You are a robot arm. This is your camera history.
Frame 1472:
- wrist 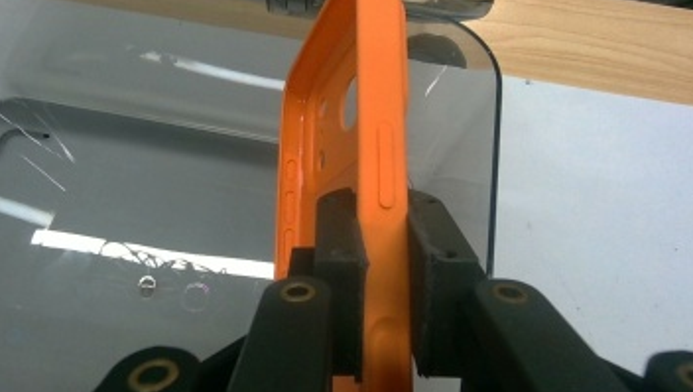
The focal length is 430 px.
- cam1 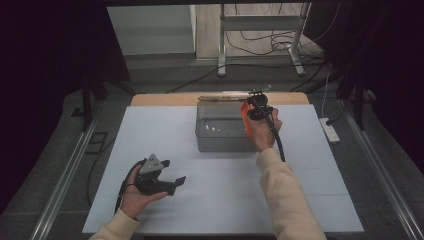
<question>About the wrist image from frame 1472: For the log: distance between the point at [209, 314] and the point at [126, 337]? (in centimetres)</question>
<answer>around 3.6 cm</answer>
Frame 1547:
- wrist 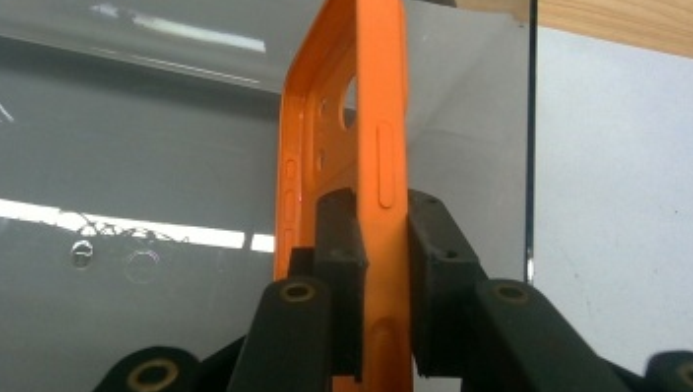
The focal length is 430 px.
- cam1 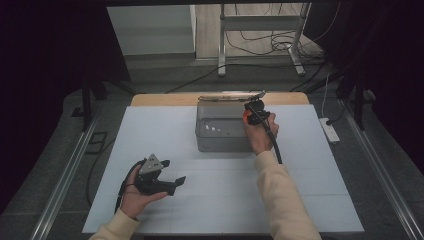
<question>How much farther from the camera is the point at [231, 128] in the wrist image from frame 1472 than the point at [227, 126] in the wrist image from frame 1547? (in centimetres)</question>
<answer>4.2 cm</answer>
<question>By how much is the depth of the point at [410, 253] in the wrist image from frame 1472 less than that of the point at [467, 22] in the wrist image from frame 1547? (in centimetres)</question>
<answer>13.1 cm</answer>
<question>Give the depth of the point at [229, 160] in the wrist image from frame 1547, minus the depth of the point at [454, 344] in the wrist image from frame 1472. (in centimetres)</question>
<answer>9.8 cm</answer>
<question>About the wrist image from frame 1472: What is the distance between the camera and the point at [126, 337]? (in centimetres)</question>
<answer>around 17.9 cm</answer>
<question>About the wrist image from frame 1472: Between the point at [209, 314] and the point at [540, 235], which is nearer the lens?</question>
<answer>the point at [209, 314]</answer>
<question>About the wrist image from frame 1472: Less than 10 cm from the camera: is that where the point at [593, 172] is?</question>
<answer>no</answer>
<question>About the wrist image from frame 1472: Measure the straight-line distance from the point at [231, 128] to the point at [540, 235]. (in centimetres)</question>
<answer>around 16.5 cm</answer>
